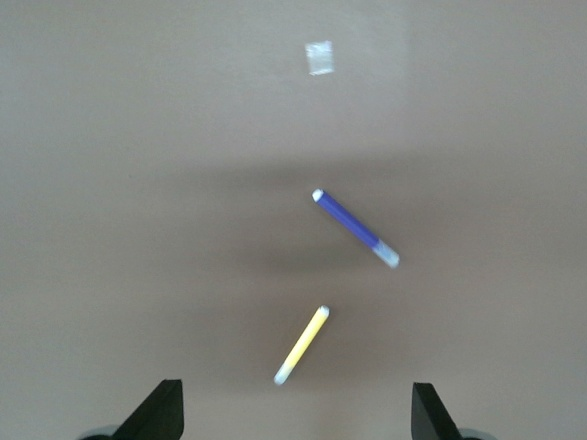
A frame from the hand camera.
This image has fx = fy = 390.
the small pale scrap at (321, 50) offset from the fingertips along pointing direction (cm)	25.9
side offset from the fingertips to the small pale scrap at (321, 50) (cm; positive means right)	0.8
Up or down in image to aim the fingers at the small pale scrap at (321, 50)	up
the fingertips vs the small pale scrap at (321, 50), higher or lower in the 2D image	lower
